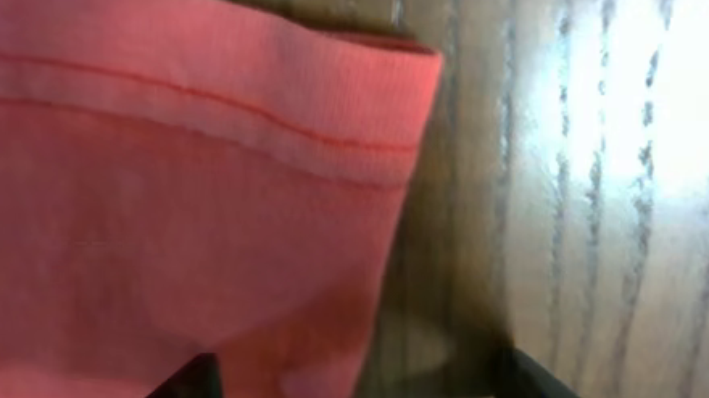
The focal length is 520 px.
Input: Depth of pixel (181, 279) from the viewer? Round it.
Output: 9 cm
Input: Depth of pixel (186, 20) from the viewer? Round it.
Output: 7 cm
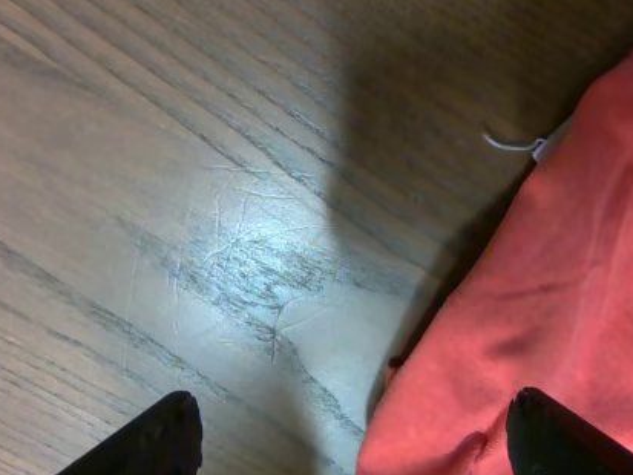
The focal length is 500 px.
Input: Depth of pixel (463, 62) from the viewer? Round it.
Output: 14 cm
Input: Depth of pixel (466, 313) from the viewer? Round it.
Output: 16 cm
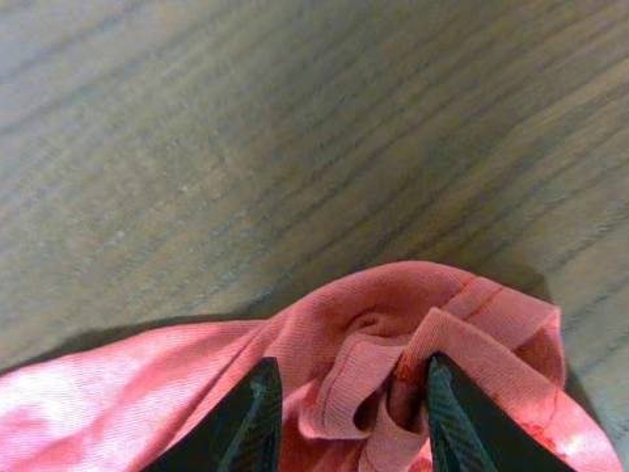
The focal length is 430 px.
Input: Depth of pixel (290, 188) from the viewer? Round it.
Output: 12 cm
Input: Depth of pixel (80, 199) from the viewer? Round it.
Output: 14 cm
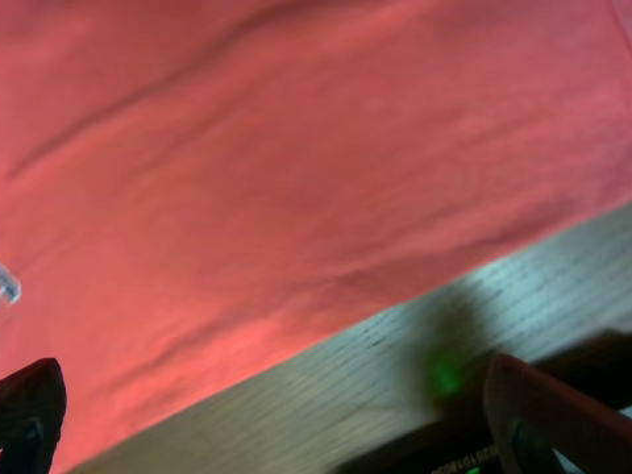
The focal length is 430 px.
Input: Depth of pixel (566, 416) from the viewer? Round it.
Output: 7 cm
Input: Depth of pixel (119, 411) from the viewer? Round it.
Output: 29 cm
